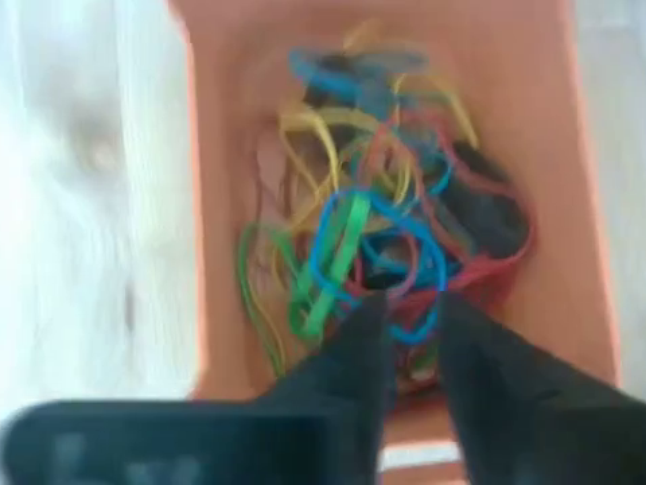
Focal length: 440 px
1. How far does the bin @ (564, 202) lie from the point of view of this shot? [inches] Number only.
6.1
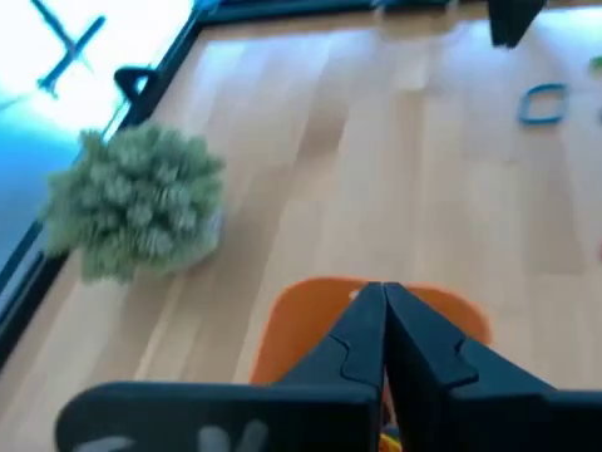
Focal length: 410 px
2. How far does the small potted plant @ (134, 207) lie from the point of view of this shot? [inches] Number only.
12.7
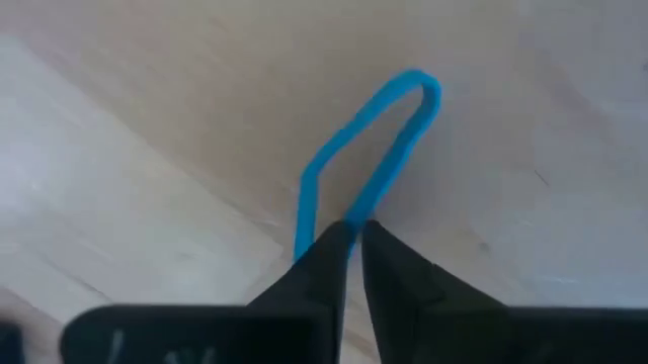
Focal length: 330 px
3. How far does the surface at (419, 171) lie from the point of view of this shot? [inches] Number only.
3.7
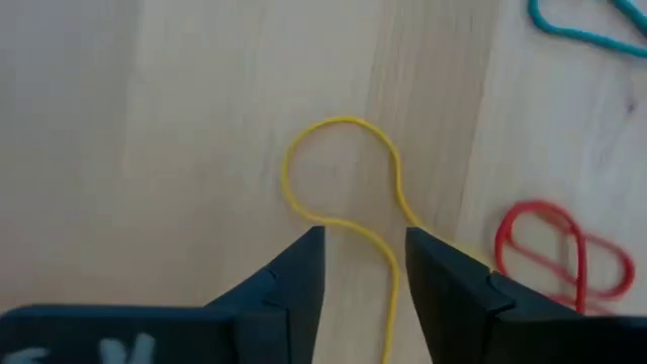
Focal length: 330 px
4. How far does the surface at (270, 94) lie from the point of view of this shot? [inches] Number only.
5.1
